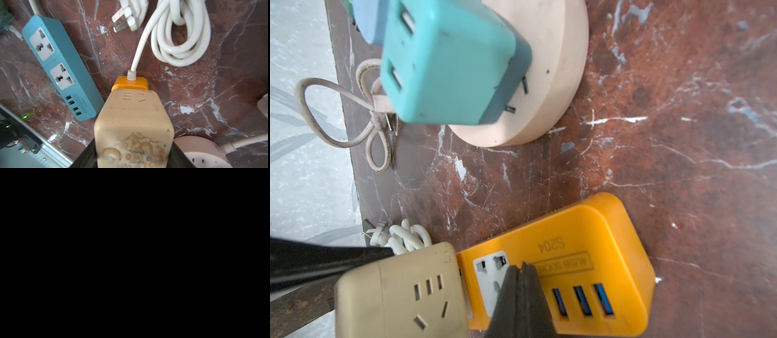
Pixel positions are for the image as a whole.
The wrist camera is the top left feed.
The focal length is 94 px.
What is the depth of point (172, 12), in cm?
9.4
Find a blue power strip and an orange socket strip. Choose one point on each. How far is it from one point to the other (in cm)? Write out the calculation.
Blue power strip: at (57, 65), depth: about 14.3 cm
Orange socket strip: at (130, 83), depth: about 11.7 cm
Offset in the image plane: about 11.3 cm
Depth offset = 14.3 - 11.7 = 2.6 cm
Distance = sqrt(offset in the image plane^2 + depth offset^2) = sqrt(11.3^2 + 2.6^2) = 11.6 cm
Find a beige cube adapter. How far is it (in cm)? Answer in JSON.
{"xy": [133, 123], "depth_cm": 6.0}
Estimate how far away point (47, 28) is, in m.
0.129
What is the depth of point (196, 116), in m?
0.151
